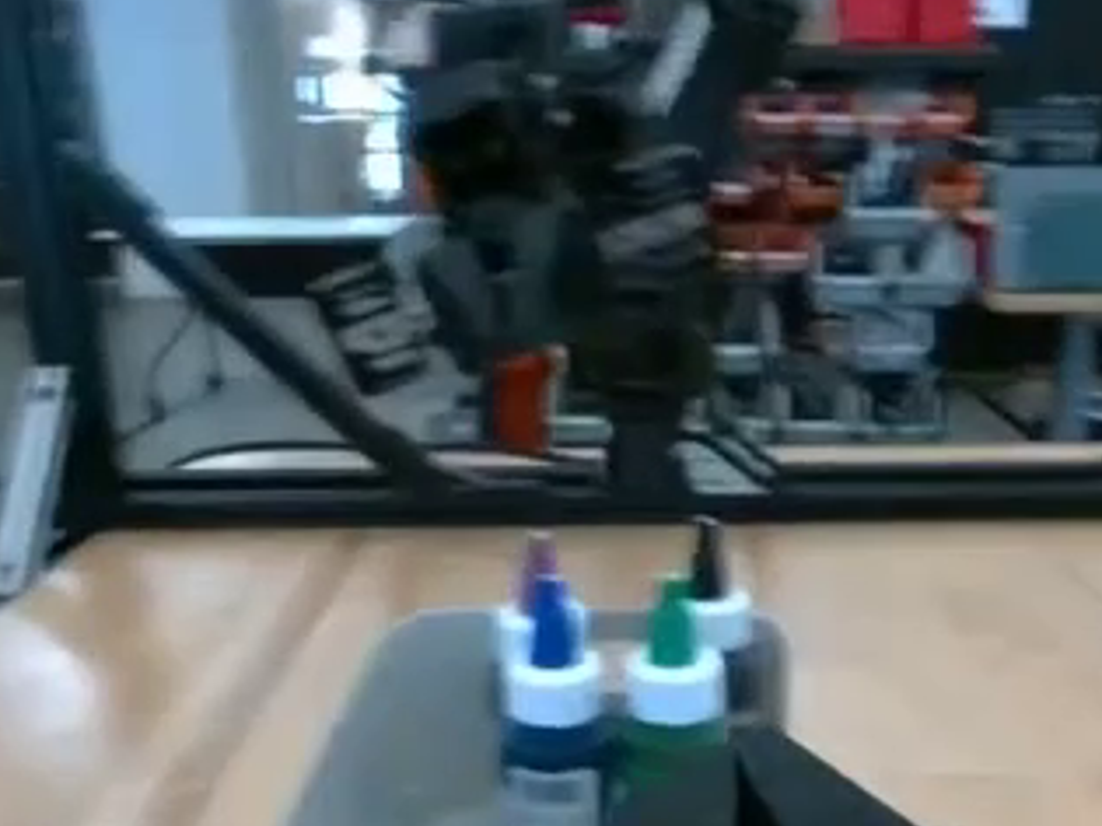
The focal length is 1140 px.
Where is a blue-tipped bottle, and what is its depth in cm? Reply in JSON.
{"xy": [554, 687], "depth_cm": 32.0}
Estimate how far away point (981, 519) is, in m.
0.73
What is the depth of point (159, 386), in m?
4.86
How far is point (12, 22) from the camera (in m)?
0.64
